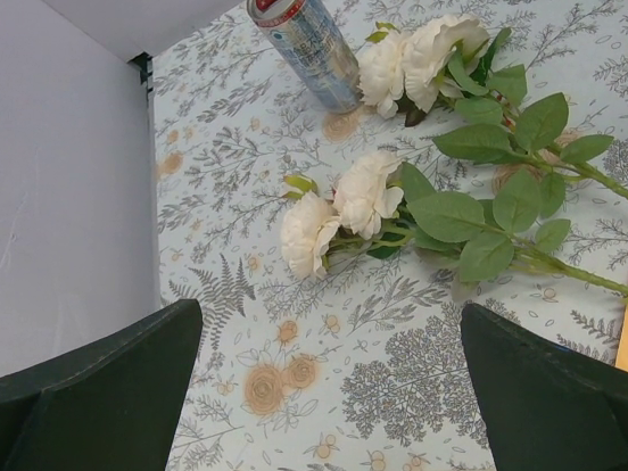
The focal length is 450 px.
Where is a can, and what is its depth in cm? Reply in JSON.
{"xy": [288, 10], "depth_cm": 32.7}
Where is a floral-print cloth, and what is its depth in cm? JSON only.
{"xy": [333, 379], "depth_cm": 37.5}
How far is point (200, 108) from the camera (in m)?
0.544
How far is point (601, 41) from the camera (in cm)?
35.3
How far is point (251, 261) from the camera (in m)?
0.447
